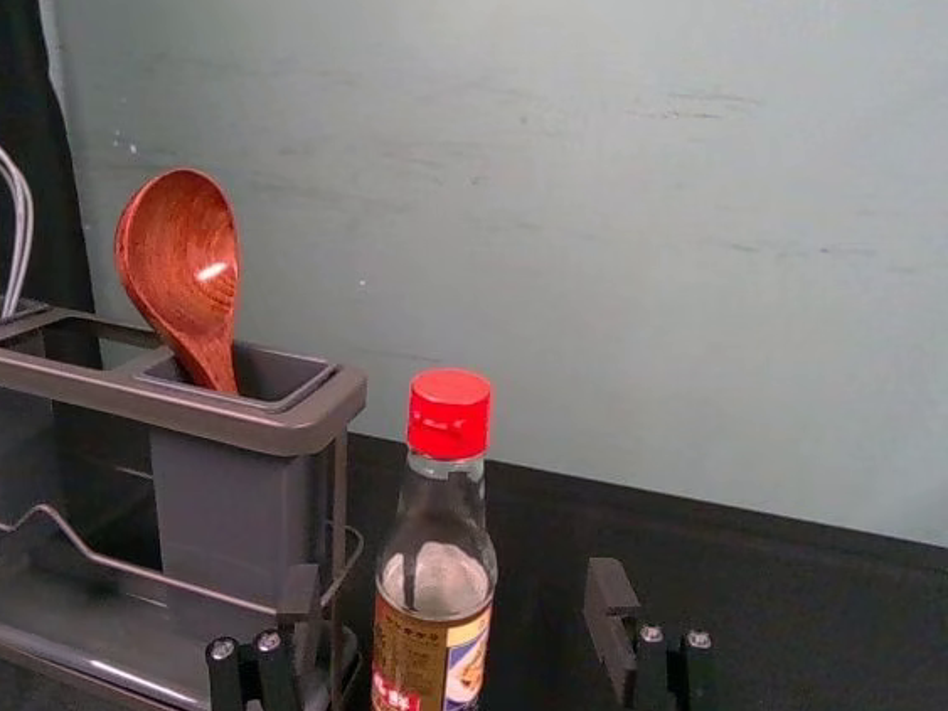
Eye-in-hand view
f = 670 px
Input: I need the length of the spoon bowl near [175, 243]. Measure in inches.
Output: It comes to about 2.8 in.
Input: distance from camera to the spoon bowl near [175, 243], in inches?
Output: Roughly 10.2 in from the viewpoint.
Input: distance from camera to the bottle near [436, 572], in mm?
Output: Roughly 236 mm.
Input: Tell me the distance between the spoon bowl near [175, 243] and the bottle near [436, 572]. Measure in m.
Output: Roughly 0.159 m in a straight line.
